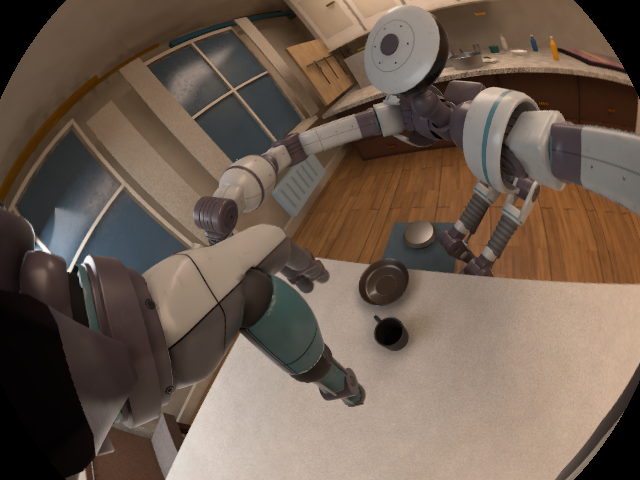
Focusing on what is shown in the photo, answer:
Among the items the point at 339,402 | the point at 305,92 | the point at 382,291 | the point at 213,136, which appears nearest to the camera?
the point at 339,402

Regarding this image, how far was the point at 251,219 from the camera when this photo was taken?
232.1 cm

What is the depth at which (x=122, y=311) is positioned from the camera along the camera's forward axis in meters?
0.037

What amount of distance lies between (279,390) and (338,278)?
17.68 inches

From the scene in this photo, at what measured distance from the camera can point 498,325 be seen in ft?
1.148

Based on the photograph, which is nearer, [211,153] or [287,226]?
[211,153]

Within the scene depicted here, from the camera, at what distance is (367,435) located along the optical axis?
35.2cm

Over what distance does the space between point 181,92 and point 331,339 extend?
227.0cm

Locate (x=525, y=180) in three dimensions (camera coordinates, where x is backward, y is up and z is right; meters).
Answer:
(-0.515, 0.231, 0.797)

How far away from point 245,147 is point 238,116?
36.1 centimetres

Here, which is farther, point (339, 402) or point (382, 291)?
point (382, 291)

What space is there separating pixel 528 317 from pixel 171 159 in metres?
2.532

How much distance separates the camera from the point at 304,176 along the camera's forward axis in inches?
95.34

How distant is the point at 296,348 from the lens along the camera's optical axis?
96mm

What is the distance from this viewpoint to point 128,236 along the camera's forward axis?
117.6cm

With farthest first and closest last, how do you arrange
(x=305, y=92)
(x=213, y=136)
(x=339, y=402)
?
(x=305, y=92) → (x=213, y=136) → (x=339, y=402)

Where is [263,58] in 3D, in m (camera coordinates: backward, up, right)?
(-2.158, 2.608, -0.812)

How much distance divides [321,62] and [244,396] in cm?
314.0

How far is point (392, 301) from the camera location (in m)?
0.538

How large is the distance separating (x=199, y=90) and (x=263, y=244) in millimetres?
2282

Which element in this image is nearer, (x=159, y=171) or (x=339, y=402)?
(x=339, y=402)

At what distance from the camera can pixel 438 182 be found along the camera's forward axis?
180.2cm

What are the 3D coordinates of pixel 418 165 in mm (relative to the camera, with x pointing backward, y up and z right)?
(-2128, 853, 1127)
